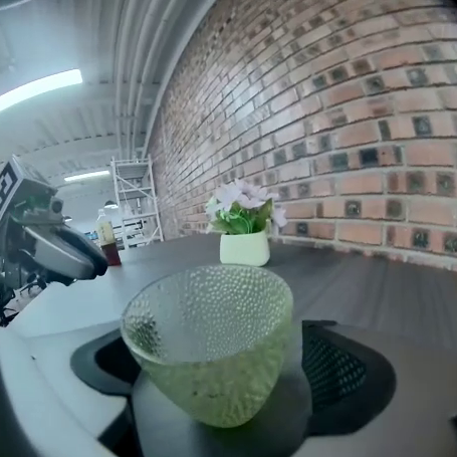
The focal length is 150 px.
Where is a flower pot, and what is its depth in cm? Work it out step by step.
Pixel: (249, 248)
Edge pixels: (220, 248), (268, 248)
Span in the image = 268 - 220 = 48 px
Actual span ≈ 11.6 cm
Distance from the camera = focal length × actual span / span in the image = 150 × 11.6 / 48 = 36.2 cm
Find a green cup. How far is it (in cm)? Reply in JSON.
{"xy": [207, 331], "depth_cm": 10.7}
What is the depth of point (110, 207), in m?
4.66
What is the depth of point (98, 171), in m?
3.03
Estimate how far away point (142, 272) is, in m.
0.40
